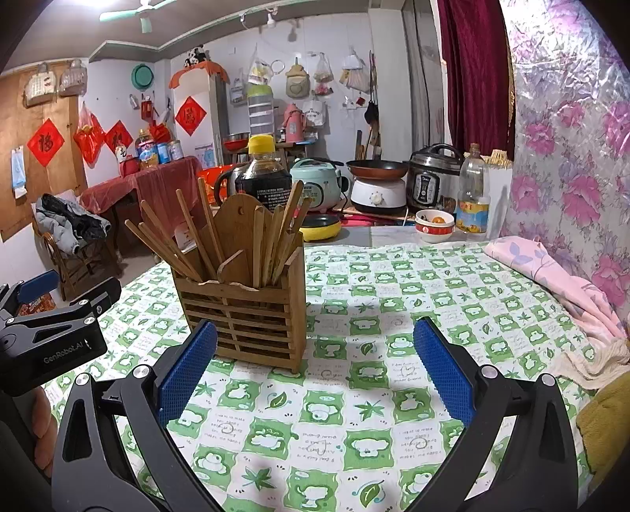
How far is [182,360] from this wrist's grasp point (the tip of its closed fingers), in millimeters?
75

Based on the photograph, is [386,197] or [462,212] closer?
[462,212]

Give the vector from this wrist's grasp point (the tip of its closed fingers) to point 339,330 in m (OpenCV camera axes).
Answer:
(0.033, 0.075, 0.204)

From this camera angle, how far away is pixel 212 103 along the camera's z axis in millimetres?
1962

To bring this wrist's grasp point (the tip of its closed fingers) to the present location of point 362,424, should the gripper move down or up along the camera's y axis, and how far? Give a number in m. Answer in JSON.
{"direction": "down", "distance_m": 0.132}

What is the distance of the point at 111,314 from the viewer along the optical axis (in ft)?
1.138

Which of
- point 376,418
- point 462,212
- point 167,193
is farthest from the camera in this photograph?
point 167,193

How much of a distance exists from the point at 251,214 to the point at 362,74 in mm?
2370

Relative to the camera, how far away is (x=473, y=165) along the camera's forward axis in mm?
581

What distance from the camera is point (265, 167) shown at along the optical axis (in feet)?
0.908

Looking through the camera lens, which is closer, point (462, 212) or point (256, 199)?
point (256, 199)

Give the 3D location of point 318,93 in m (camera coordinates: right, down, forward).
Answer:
(0.032, -1.586, 2.056)

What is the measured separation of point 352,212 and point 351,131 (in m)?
1.652

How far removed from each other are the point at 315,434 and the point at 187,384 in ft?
0.559

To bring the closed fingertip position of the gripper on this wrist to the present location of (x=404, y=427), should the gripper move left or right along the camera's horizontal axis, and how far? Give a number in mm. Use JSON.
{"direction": "right", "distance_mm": 85}

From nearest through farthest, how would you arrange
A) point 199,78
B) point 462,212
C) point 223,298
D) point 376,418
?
point 376,418
point 223,298
point 462,212
point 199,78

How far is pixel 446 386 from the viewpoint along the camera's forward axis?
0.072 metres

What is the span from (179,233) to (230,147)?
90.1cm

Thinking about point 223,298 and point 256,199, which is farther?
point 256,199

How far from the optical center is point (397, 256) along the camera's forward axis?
54.7 cm

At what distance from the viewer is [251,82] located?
2043mm

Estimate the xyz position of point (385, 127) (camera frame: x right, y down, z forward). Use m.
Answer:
(0.645, -1.156, 1.966)

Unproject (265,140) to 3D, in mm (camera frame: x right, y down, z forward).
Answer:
(-62, -139, 273)

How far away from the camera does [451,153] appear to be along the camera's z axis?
825 mm

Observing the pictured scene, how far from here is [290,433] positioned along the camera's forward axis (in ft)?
0.605

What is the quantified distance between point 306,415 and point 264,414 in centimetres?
4.4

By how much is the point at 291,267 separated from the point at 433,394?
8.17 inches
